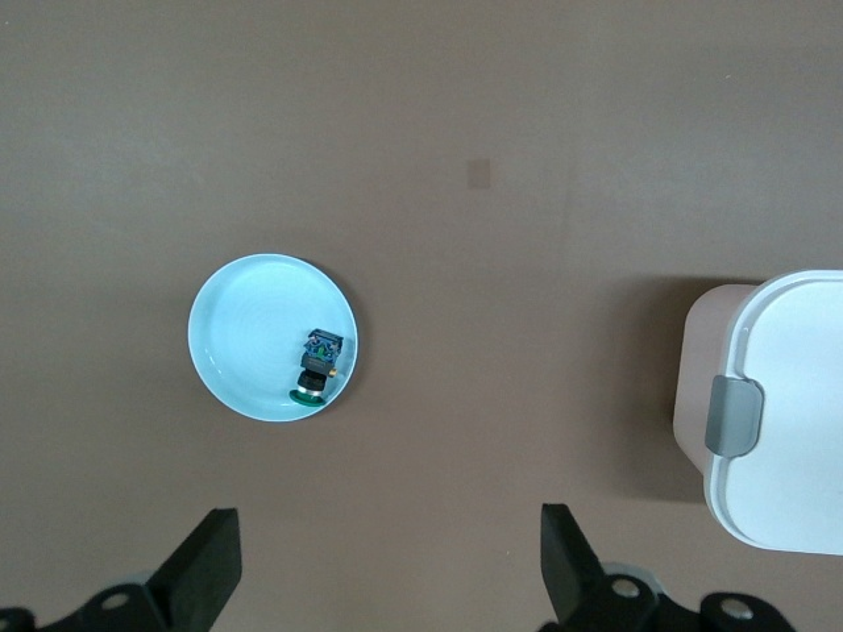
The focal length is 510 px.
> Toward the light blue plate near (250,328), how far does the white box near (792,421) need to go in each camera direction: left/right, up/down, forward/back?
Left by 19.1 inches / up by 2.9 inches / forward by 6.1 inches.
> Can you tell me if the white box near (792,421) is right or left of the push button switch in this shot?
Right.
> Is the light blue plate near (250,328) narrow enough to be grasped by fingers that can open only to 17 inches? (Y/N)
Y.
